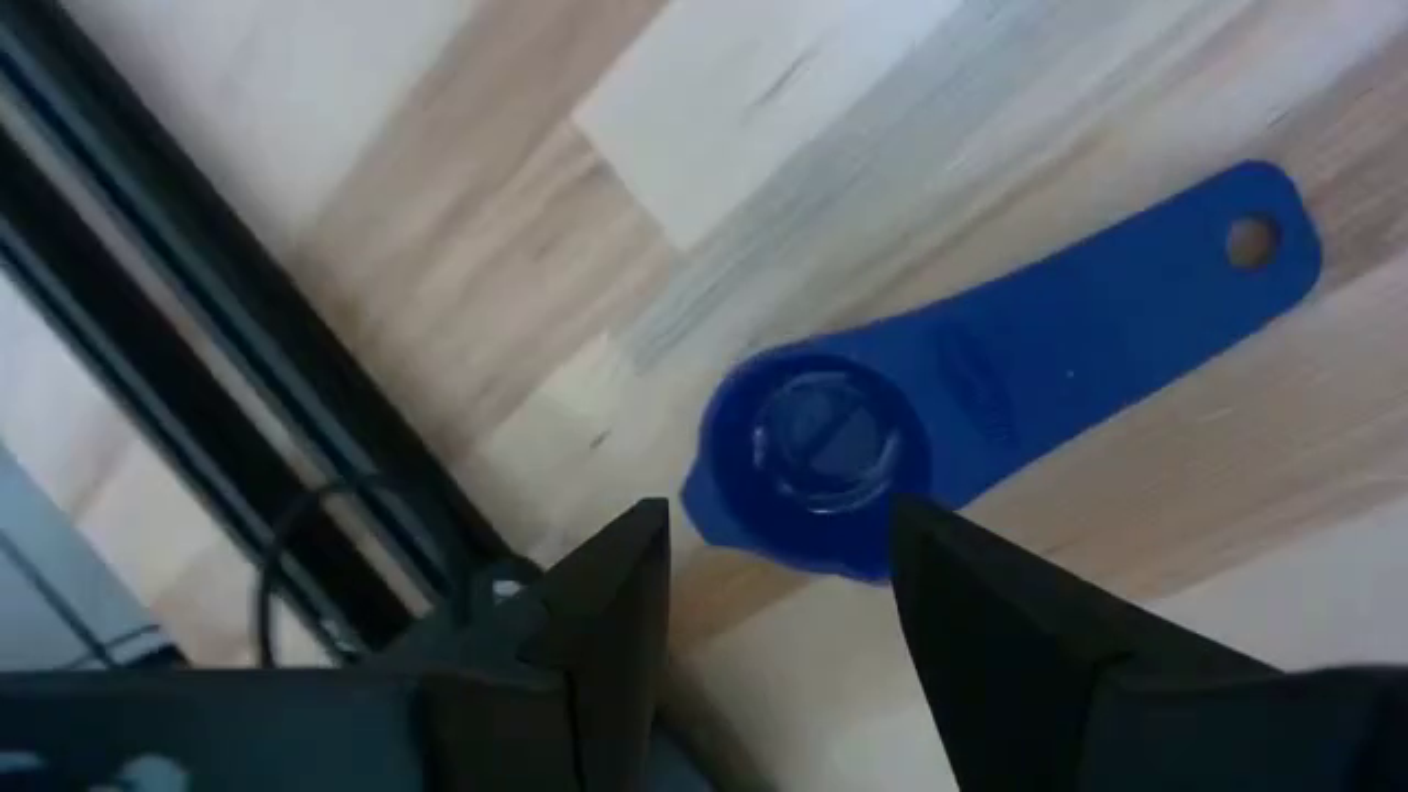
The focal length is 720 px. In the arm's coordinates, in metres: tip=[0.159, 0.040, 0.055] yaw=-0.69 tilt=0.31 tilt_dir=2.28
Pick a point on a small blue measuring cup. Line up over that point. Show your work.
Small blue measuring cup: at (819, 449)
Going straight down, the gripper lands at: (835, 412)
Error right in the picture ≈ -0.003 m
Error up in the picture ≈ -0.010 m
Picture right, in the arm's axes = (cos(yaw), sin(yaw)) = (cos(-0.69), sin(-0.69)) = (0.771, -0.637)
Picture up, in the arm's axes = (-sin(yaw), cos(yaw)) = (0.637, 0.771)
Move = error right × picture right + error up × picture up = -0.003 × (0.771, -0.637) + (-0.010) × (0.637, 0.771) = (-0.009, -0.006) m
Goal = tip + move = (0.159, 0.040) + (-0.009, -0.006) = (0.150, 0.034) m
Distance to move = √((-0.009)² + (-0.006)²) = 0.011 m
Lined up before the move (within 0.02 m)? 0.011 < 0.02, so yes
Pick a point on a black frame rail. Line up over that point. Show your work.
Black frame rail: at (236, 302)
Going straight down, the gripper lands at: (835, 412)
Error right in the picture ≈ -0.174 m
Error up in the picture ≈ 0.020 m
Picture right, in the arm's axes = (cos(yaw), sin(yaw)) = (cos(-0.69), sin(-0.69)) = (0.771, -0.637)
Picture up, in the arm's axes = (-sin(yaw), cos(yaw)) = (0.637, 0.771)
Move = error right × picture right + error up × picture up = -0.174 × (0.771, -0.637) + 0.020 × (0.637, 0.771) = (-0.121, 0.126) m
Goal = tip + move = (0.159, 0.040) + (-0.121, 0.126) = (0.038, 0.166) m
Distance to move = √((-0.121)² + 0.126²) = 0.175 m
Lined up before the move (within 0.02 m)? 0.175 ≥ 0.02, so no
